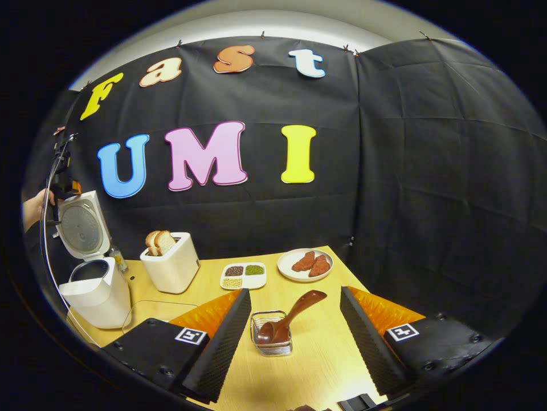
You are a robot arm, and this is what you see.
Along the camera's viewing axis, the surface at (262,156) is 31.1 in out.
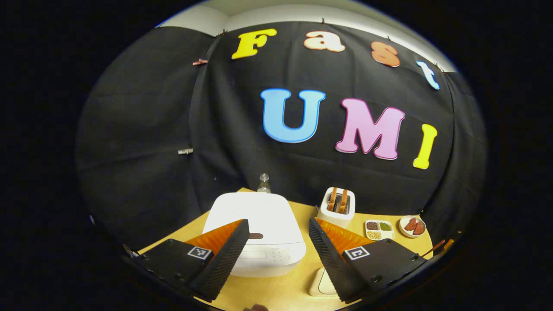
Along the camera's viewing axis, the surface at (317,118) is 23.3 in out.
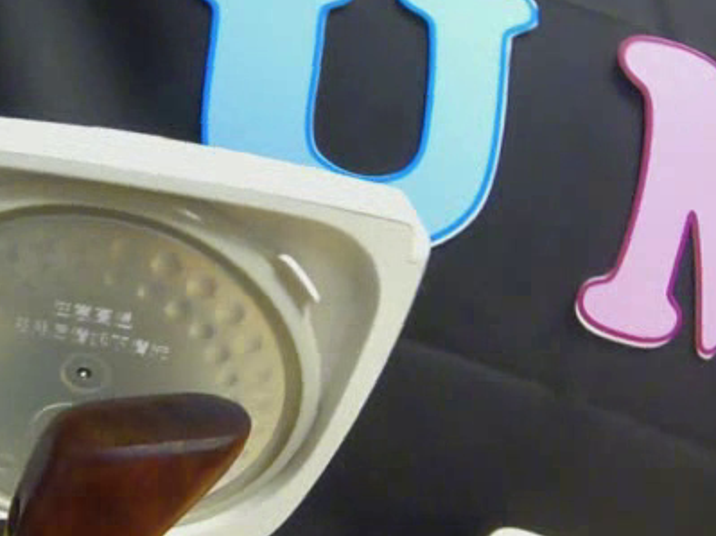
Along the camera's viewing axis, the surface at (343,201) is 7.8 in out.
